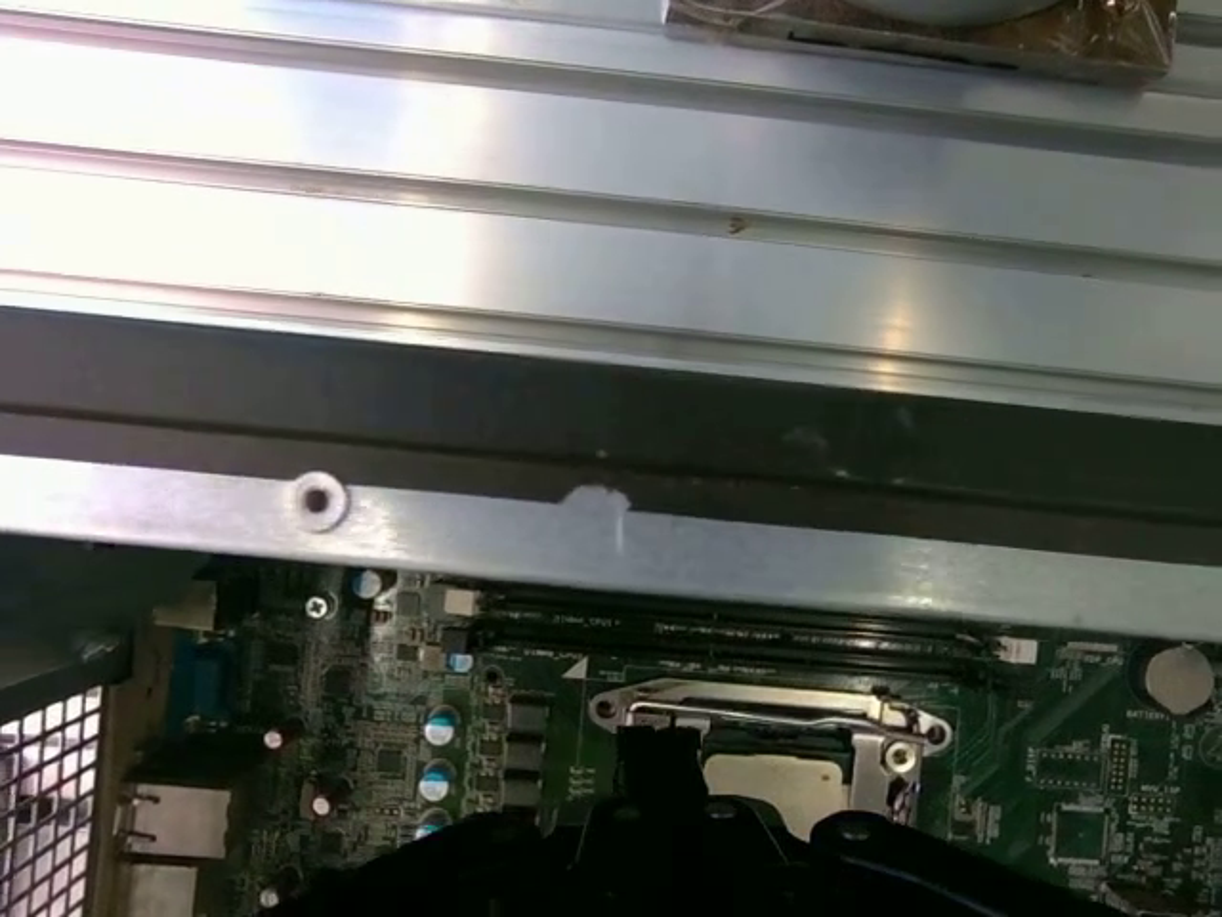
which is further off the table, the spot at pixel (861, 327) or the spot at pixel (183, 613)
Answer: spot at pixel (183, 613)
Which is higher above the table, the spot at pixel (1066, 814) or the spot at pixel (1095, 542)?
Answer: spot at pixel (1095, 542)
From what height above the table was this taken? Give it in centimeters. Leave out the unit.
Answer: 23.7
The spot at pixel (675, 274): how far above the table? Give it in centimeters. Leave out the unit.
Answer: 0.0
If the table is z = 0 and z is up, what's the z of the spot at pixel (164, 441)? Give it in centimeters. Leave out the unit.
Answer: 17.4
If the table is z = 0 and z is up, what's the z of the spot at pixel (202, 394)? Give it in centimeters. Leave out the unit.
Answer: 17.4
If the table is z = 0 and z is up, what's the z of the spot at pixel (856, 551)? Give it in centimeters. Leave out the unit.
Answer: 17.5
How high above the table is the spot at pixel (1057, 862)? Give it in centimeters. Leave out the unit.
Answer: 2.9
